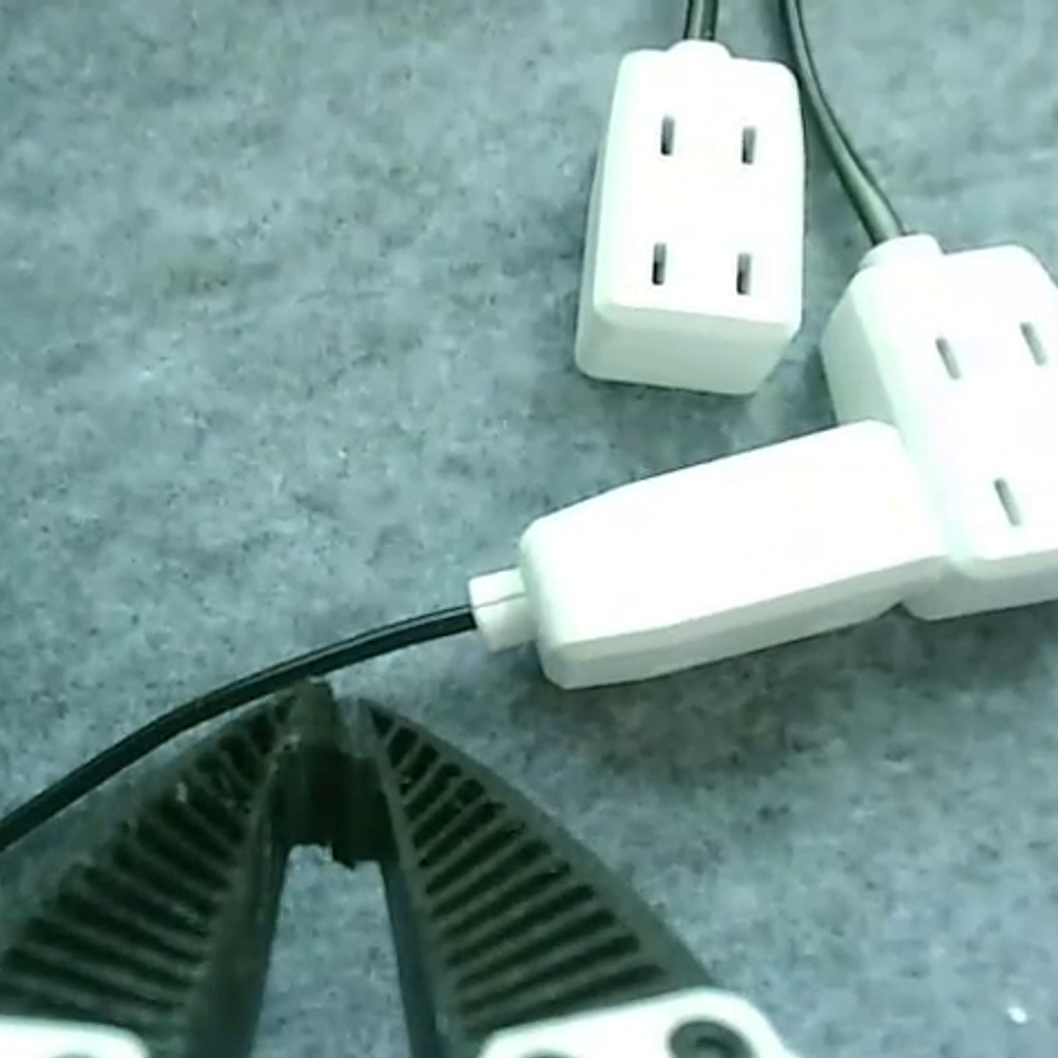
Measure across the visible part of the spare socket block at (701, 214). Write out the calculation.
Physical size ≈ 3.1 cm
Endpoints: (590, 204), (803, 224)
Size in pixels = √((803 − 590)² + (224 − 204)²) = 214 px
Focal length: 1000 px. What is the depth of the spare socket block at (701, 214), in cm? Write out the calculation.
Distance = focal length × physical size / size in pixels = 1000 × 3.1 / 214 = 14.5 cm
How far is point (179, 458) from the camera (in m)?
0.159
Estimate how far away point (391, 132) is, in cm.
17.6
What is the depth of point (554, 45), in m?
0.180
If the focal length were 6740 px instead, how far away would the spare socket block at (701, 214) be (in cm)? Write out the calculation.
Distance = focal length × physical size / size in pixels = 6740 × 3.1 / 214 = 97.6 cm
